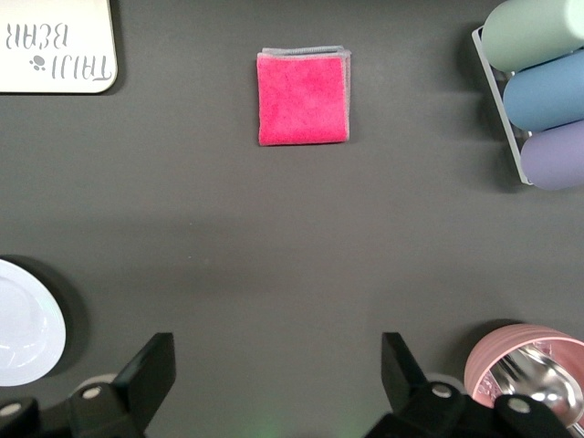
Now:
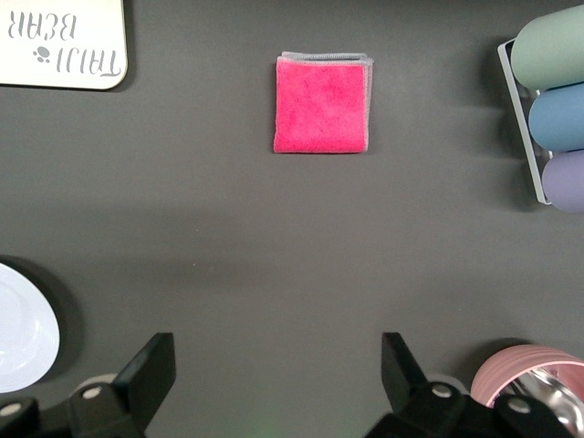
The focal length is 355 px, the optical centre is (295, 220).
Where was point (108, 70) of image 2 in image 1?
[99, 75]
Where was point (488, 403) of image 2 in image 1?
[479, 384]
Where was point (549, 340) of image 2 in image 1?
[541, 320]
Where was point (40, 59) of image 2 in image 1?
[36, 68]
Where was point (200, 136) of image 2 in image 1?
[189, 133]
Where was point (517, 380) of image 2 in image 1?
[510, 360]
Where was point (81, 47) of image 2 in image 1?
[74, 54]
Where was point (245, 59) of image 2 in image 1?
[228, 58]
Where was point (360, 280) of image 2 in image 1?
[350, 266]
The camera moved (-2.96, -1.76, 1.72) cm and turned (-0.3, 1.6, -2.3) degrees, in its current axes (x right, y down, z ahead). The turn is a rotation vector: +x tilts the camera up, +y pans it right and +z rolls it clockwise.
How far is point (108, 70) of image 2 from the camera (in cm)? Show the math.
In image 1: (99, 75)
Lens distortion: small
Without the rotation = (99, 75) rotated by (0.3, -1.6, 2.3) degrees = (92, 62)
Disparity in x = 92 - 108 = -16 px
Pixels from centre = 92 - 295 = -203 px
Depth = (focal length · move right - pixels from centre · move ahead) / disparity = (355 · (-2.96) - (-203) · 1.72) / (-16) = (-1050.8 - (-349.16)) / (-16) = -701.64 / (-16) = 43.9 cm
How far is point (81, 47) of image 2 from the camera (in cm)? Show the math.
In image 1: (74, 54)
Lens distortion: small
Without the rotation = (74, 54) rotated by (0.3, -1.6, 2.3) degrees = (66, 40)
Disparity in x = 66 - 81 = -15 px
Pixels from centre = 66 - 295 = -229 px
Depth = (focal length · move right - pixels from centre · move ahead) / disparity = (355 · (-2.96) - (-229) · 1.72) / (-15) = (-1050.8 - (-393.88)) / (-15) = -656.92 / (-15) = 43.8 cm
